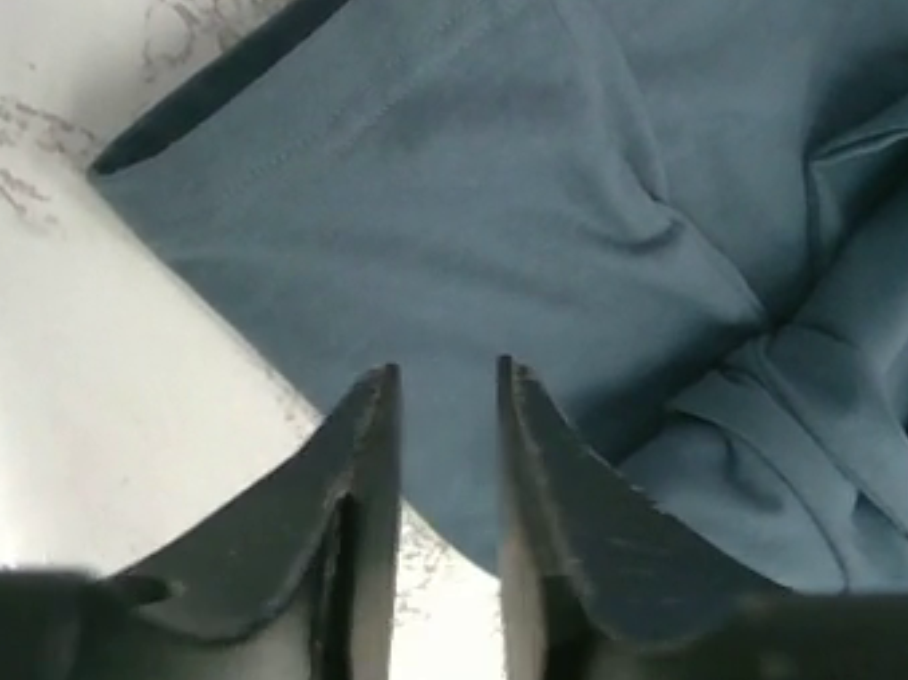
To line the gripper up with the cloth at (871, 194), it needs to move 0.12 m to the right.
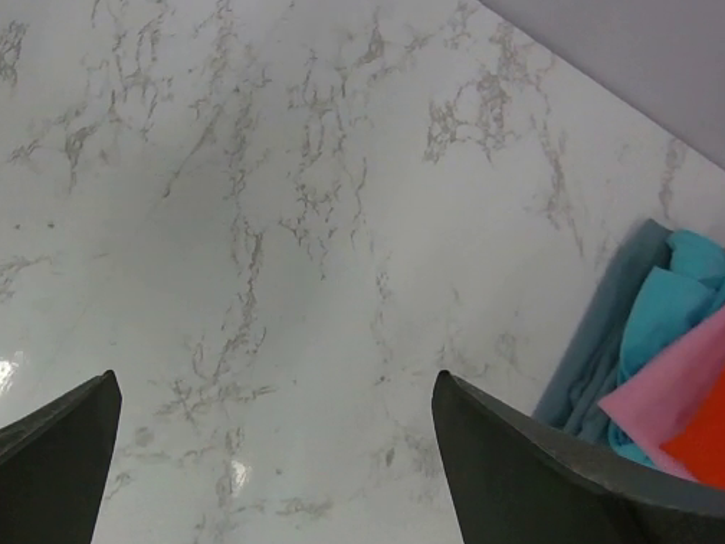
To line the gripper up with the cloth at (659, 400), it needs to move 0.25 m to the right.
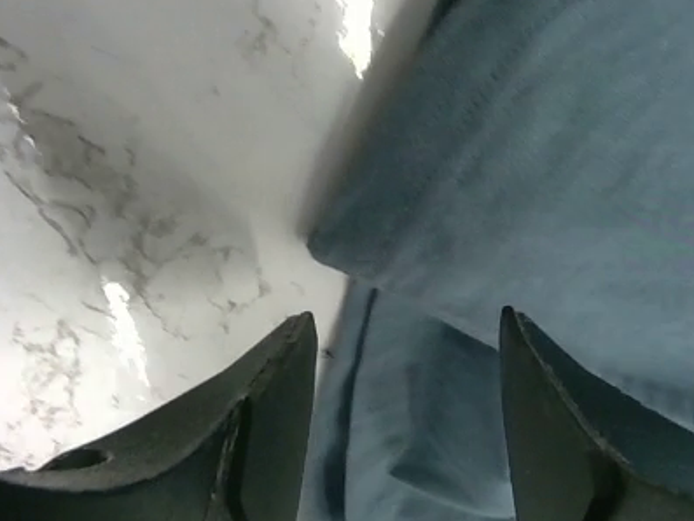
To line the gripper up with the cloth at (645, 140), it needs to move 0.05 m to the right.
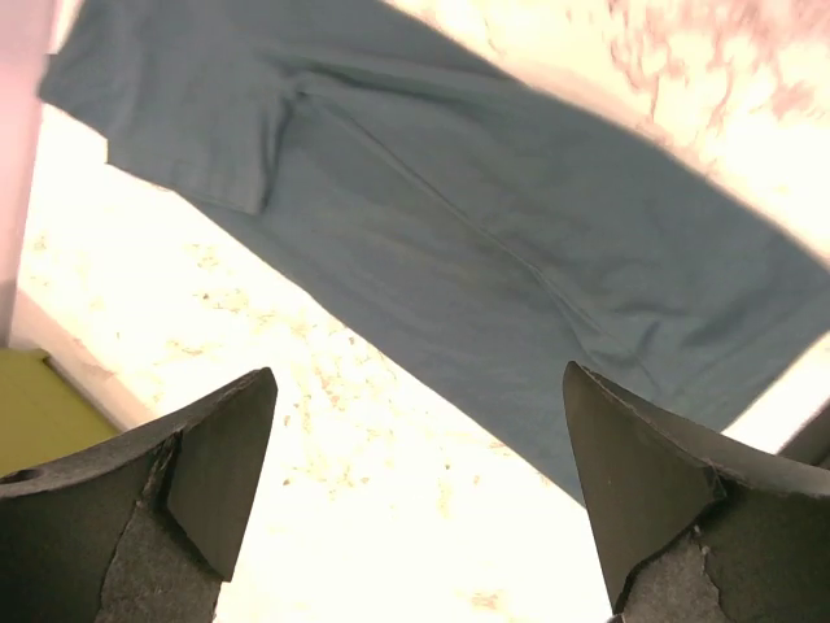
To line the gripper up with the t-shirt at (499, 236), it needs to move 0.06 m to the right.
